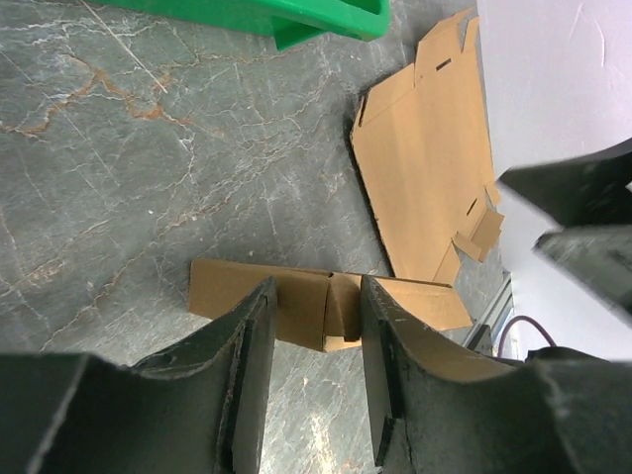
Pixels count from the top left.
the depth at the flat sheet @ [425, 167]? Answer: Roughly 42.1 centimetres from the viewpoint.
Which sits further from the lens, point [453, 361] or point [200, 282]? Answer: Looks like point [200, 282].
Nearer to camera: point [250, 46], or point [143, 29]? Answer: Point [143, 29], I think.
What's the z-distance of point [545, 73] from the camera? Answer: Maybe 62.0 centimetres.
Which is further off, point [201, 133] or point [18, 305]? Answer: I'd go with point [201, 133].
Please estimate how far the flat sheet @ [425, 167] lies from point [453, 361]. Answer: I get 37.6 centimetres.
